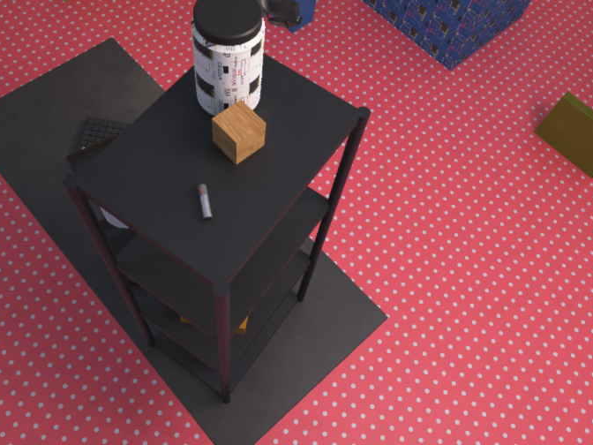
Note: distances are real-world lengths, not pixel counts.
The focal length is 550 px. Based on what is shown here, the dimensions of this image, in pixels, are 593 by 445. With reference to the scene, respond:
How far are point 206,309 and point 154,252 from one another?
12.9 cm

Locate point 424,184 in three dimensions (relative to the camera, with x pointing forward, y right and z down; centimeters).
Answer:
(240.5, 54.7, -16.1)

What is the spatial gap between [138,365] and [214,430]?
782mm

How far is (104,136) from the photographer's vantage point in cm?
155.1

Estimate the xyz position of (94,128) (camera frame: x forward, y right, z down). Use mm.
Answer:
(1559, -575, -268)

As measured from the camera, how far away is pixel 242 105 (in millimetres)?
664

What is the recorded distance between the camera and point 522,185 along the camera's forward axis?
245.7 centimetres

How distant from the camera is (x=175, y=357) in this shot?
4.263ft

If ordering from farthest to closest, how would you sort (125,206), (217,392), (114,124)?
(114,124), (217,392), (125,206)

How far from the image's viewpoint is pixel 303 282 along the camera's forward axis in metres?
1.291

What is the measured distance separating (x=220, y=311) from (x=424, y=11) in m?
2.340

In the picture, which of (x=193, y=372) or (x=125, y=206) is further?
(x=193, y=372)

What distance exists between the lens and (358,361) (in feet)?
6.667

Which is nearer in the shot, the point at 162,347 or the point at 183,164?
the point at 183,164

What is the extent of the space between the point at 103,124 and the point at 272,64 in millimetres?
966

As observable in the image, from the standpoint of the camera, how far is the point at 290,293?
1401 millimetres

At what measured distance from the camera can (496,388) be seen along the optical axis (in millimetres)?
2043
